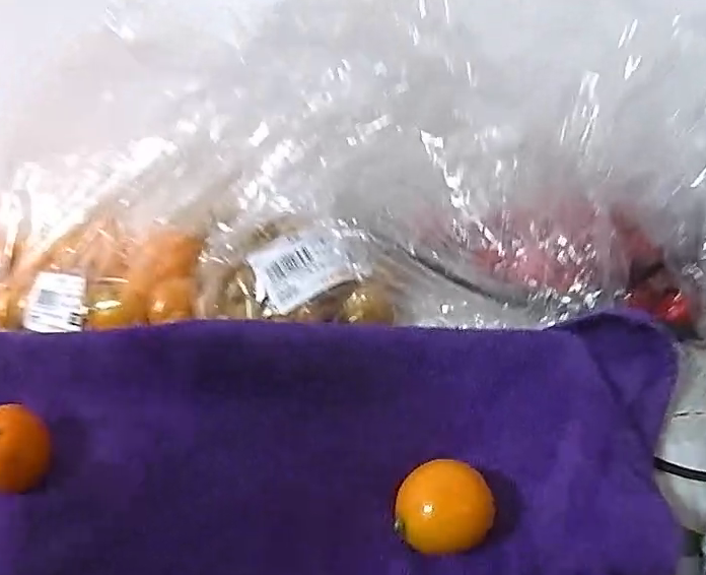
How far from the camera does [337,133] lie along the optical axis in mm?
326

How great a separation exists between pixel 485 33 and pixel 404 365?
139 mm

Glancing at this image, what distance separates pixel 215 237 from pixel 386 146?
4.09 inches

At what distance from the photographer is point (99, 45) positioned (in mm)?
338

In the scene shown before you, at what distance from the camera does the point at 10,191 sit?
0.381 meters

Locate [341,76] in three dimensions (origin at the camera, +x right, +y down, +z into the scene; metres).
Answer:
(-0.009, -0.114, 0.324)

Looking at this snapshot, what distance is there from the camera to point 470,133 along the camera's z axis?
0.305 m

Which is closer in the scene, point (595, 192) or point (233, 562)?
point (233, 562)

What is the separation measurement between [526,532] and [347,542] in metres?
0.067

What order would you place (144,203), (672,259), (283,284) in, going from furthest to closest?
(144,203)
(283,284)
(672,259)

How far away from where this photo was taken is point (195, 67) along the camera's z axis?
1.150 feet

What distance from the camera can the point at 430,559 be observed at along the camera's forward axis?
20.5 centimetres

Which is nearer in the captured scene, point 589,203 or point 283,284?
point 589,203

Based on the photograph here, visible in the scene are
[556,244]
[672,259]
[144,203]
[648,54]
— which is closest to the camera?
[648,54]

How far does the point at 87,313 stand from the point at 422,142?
204mm

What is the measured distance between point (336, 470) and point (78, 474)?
126 mm

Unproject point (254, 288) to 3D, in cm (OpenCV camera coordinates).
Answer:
(-5.0, -0.1, 31.4)

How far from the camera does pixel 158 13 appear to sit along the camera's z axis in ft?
1.189

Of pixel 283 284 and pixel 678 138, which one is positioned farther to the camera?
pixel 283 284

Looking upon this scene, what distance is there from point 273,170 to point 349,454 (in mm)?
167

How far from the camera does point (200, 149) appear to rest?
36.1 centimetres

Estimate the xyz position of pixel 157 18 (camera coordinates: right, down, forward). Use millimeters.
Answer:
(-124, -174, 356)

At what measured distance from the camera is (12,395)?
30.1cm
